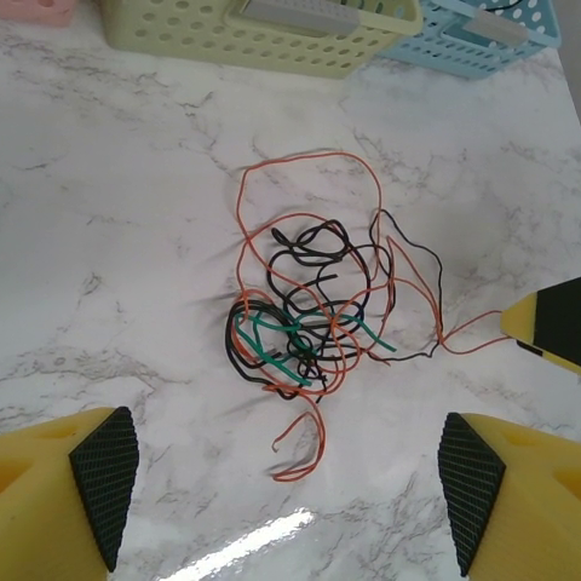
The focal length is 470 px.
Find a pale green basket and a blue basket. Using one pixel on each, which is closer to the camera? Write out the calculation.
Pale green basket: at (210, 30), depth ≈ 29.0 cm
Blue basket: at (449, 49), depth ≈ 42.3 cm
Compare the depths: 29.0 < 42.3
Answer: pale green basket
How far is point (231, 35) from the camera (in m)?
0.299
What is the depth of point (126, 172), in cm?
28.3
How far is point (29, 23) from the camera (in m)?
0.270
